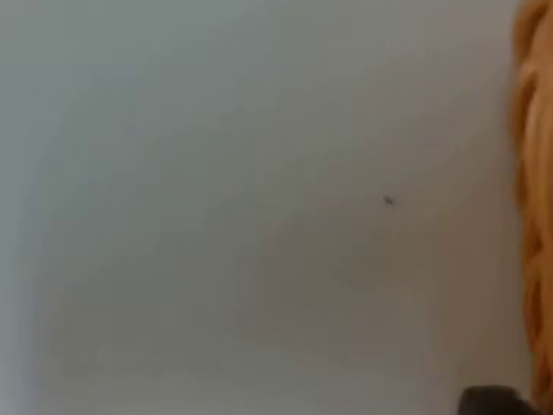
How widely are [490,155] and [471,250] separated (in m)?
0.014

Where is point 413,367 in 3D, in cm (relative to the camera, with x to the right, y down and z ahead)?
(2.0, 2.4, 13.8)

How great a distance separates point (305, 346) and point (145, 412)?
0.96 inches

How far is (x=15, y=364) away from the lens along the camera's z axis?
11.8 cm

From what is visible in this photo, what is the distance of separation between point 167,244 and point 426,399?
0.158ft

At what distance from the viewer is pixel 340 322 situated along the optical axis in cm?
13.2

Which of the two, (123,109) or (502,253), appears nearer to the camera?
(123,109)

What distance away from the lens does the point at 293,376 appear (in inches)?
5.21

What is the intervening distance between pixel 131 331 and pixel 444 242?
0.046 meters

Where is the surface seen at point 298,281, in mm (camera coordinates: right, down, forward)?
(3, 10, 128)

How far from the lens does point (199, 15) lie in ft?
0.371

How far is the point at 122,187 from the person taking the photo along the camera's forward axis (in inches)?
4.57

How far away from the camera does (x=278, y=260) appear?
0.126 metres

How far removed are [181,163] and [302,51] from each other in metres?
0.021

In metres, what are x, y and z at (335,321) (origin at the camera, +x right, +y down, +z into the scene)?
(0.008, 0.016, 0.132)

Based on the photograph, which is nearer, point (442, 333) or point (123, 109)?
point (123, 109)

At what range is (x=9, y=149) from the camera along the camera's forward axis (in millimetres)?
110

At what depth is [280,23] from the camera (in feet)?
0.383

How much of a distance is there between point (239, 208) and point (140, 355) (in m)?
0.024

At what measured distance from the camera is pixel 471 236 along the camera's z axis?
135mm
